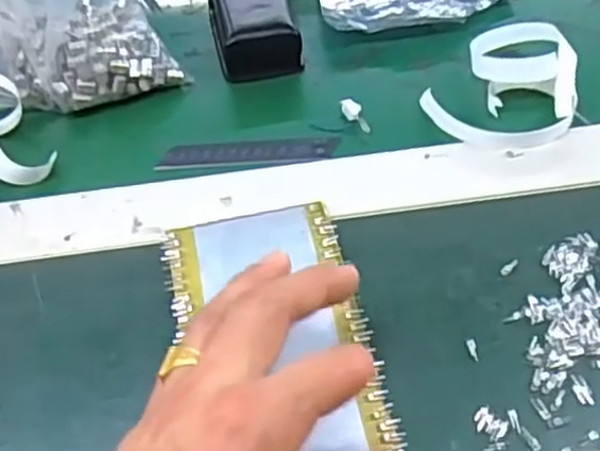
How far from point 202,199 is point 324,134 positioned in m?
0.08

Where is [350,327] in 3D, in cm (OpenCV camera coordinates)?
(2.3, 4.6, 33.6)

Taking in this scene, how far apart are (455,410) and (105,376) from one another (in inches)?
6.09

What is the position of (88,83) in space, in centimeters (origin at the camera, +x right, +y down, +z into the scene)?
(-12.4, -8.3, 43.0)

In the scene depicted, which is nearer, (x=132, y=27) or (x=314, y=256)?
(x=314, y=256)

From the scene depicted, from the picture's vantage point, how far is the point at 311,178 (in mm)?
396

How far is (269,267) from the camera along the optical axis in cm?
31.1

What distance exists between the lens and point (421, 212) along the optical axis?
37.9cm

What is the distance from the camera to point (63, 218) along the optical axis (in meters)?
0.39

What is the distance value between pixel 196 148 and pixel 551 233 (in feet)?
0.64

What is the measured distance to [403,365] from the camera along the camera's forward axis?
0.33 metres

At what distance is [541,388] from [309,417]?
0.14 meters

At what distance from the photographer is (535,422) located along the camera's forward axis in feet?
1.03

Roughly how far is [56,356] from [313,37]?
0.25 meters

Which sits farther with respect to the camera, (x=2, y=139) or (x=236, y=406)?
(x=2, y=139)

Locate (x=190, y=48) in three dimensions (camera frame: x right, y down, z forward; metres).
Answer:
(-0.070, -0.114, 0.474)

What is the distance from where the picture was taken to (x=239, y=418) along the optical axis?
0.707 feet

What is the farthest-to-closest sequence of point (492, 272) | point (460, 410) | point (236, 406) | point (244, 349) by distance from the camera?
1. point (492, 272)
2. point (460, 410)
3. point (244, 349)
4. point (236, 406)

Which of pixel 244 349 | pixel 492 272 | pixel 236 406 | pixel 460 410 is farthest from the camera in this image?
pixel 492 272

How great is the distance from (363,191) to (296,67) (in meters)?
0.11

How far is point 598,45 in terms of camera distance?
1.486 feet

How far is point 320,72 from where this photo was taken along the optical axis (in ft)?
1.50

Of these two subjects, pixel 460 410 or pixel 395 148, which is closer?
pixel 460 410
